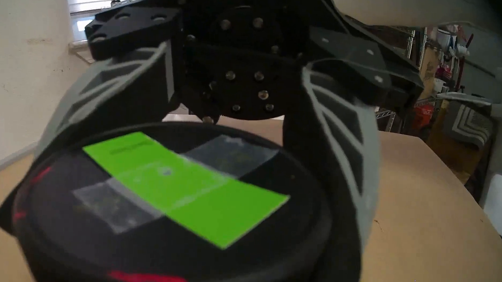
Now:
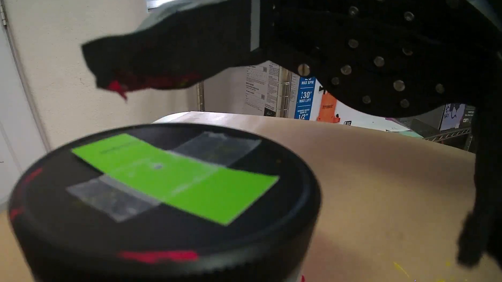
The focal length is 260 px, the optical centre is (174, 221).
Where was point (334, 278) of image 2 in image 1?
hidden
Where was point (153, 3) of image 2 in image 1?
[76, 6]
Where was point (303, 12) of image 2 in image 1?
moved
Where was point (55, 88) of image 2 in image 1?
out of view
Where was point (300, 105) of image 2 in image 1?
hidden
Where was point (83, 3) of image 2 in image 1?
[6, 10]
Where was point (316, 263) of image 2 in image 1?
hidden
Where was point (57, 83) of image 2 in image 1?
out of view
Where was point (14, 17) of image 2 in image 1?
out of view
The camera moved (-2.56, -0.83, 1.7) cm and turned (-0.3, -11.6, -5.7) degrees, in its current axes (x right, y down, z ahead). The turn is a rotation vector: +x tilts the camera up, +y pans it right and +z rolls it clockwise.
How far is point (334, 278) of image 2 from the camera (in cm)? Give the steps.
In image 1: hidden, so can't triangulate
Depth by eye ≈ 12.7 cm
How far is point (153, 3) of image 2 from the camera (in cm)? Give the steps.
In image 1: (76, 6)
Lens distortion: too large to triangulate
Depth by eye ≈ 78.3 cm
